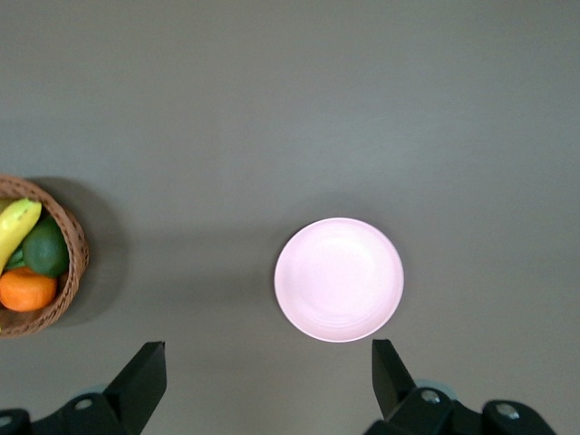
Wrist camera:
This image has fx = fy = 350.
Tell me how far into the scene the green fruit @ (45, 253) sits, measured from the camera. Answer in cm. 50.2 centimetres.
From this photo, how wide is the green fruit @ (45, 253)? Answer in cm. 6.0 centimetres.
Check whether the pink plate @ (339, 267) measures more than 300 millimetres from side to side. No.
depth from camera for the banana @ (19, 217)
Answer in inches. 18.8 inches.
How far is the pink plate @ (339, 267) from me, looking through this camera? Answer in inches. 21.9 inches.
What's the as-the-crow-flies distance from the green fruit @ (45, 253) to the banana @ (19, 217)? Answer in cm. 6.0 centimetres.
